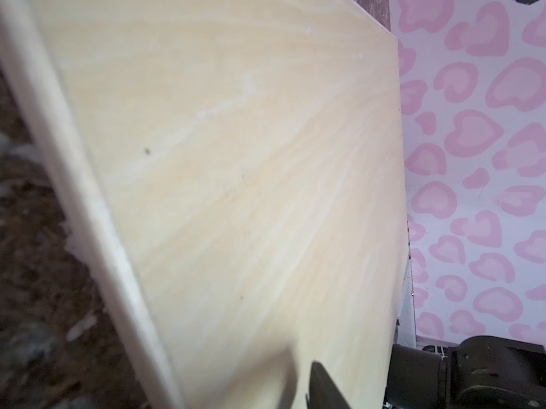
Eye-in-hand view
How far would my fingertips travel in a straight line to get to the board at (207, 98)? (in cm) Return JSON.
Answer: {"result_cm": 8.4}
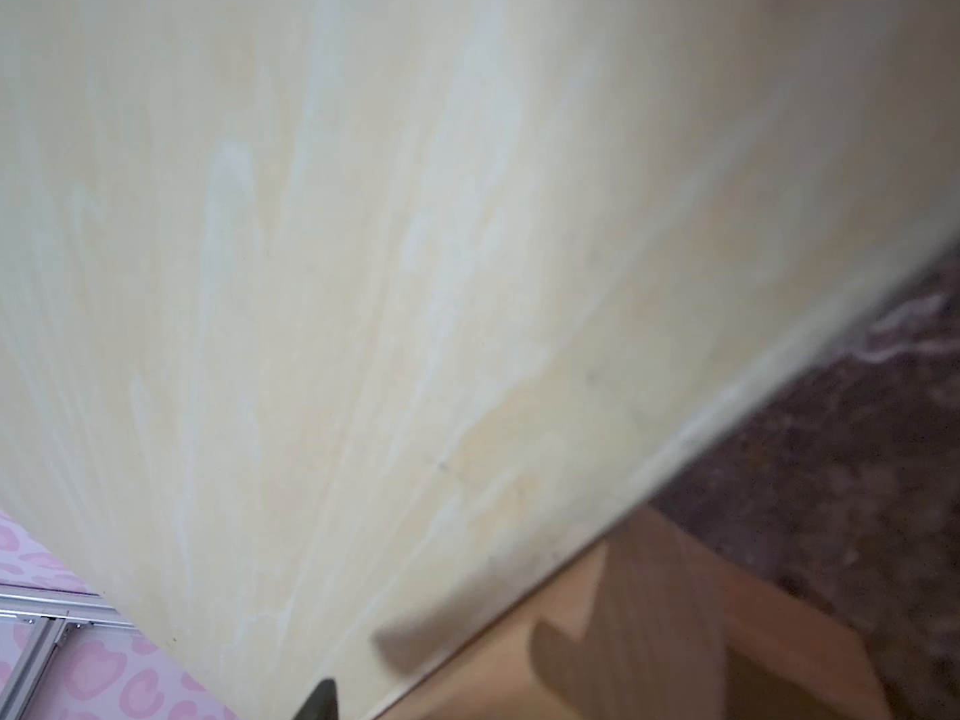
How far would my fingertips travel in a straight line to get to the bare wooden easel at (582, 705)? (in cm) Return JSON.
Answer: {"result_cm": 6.1}
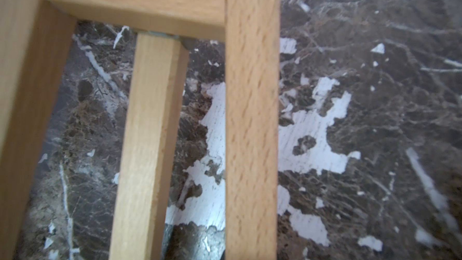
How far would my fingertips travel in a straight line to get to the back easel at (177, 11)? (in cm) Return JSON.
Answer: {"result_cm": 10.7}
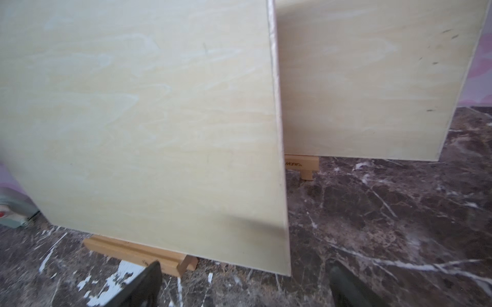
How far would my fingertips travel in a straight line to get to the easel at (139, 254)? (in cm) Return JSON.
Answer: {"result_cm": 22.5}
